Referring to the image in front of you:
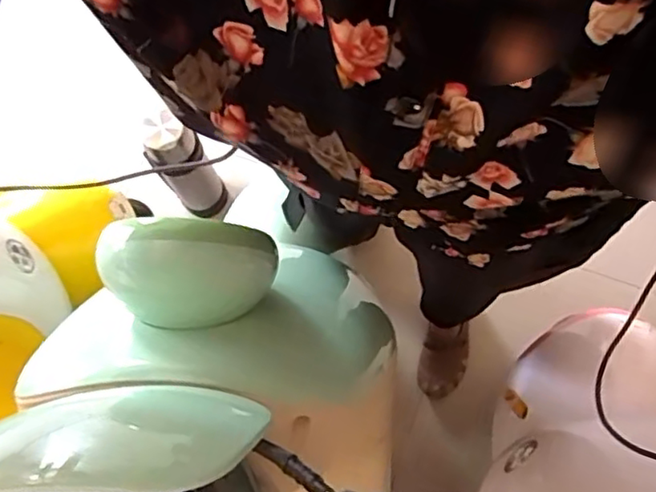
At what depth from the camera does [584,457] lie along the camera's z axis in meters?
0.782

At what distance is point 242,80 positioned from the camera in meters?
0.300

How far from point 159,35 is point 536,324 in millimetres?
1174

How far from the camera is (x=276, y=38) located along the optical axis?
0.897ft

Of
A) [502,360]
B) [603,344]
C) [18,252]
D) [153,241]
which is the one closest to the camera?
[153,241]

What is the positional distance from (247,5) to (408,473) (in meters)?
1.180

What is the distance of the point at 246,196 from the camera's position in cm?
110.2

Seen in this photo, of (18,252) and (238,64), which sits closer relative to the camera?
(238,64)

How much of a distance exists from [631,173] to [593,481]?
62.9cm

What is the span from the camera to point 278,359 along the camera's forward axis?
0.512m

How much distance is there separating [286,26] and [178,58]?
5.7 centimetres

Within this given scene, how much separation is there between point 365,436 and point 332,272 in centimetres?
28.2

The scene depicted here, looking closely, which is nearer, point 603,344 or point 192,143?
point 603,344

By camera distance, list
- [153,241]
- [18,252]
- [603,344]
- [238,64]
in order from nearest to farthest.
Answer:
[238,64], [153,241], [18,252], [603,344]

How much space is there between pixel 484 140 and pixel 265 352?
0.304m

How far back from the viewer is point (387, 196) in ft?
1.067

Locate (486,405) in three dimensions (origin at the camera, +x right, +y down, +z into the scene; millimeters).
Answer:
(327, 329, 1293)

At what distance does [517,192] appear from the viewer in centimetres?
29.8

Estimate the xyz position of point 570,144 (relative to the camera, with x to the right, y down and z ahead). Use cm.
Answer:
(10.2, -4.2, 26.2)

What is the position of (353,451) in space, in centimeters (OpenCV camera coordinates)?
(3.7, 30.2, 91.9)

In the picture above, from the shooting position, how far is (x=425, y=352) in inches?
52.52

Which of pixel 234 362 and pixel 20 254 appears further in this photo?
pixel 20 254

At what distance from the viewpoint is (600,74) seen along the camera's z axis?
22.9 cm
